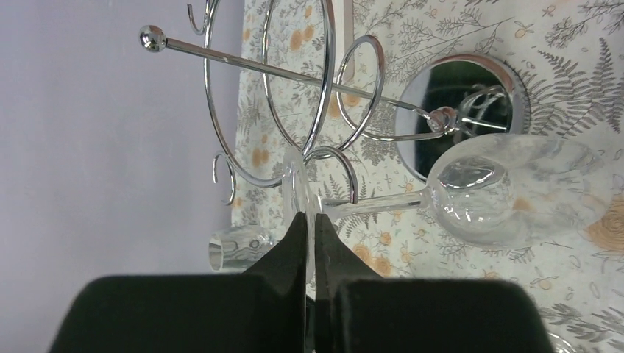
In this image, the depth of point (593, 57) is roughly 10.2 inches.
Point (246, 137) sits 30.1 inches from the camera.
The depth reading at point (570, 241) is 10.7 inches.
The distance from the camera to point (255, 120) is 28.7 inches.
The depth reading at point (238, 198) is 31.6 inches.
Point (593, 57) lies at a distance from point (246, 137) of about 25.3 inches.
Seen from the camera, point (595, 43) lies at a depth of 10.2 inches.
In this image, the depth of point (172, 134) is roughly 30.0 inches.
